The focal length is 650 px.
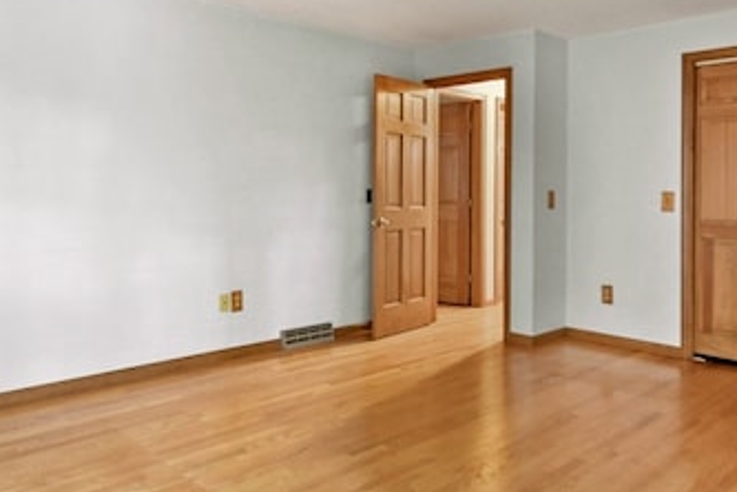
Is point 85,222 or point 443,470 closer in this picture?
point 443,470

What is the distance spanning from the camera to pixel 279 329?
4.69 meters

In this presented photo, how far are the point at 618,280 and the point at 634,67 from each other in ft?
5.11

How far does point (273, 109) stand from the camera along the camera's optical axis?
452 cm

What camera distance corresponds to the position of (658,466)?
2725mm

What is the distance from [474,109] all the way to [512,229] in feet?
7.14

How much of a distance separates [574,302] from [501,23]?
2183 mm

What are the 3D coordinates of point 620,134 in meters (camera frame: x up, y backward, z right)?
(0.83, -4.63, 1.86)

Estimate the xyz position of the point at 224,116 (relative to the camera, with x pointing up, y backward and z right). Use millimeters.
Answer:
(864, -4275, -939)

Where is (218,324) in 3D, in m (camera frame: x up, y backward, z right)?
(-0.50, -4.36, -0.97)

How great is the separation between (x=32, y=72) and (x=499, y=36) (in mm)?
3162

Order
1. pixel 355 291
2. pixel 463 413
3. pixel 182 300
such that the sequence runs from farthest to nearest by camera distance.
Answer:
pixel 355 291 > pixel 182 300 > pixel 463 413

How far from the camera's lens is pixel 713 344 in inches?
169

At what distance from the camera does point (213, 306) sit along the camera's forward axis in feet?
14.2

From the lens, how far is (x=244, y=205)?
4.44 m

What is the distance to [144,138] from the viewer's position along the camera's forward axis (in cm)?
393

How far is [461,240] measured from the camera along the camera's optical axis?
22.1 ft

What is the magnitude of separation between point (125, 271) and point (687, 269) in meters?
3.64

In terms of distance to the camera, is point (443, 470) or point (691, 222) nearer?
point (443, 470)

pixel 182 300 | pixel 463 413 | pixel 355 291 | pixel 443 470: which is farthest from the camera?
pixel 355 291

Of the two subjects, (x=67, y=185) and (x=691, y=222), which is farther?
(x=691, y=222)

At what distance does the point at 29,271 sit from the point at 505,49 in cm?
348

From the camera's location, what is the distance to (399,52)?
5.31 meters
